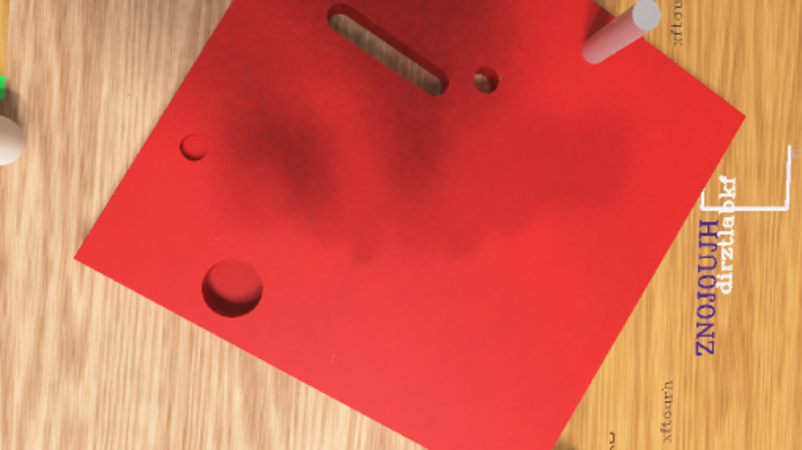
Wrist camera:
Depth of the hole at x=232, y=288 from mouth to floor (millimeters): 9
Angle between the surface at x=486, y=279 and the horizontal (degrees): 0
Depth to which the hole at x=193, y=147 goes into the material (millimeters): 3
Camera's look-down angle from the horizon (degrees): 81
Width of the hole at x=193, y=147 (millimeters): 11
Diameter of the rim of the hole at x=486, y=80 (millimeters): 11
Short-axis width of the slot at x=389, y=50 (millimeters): 12
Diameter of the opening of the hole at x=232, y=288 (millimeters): 24
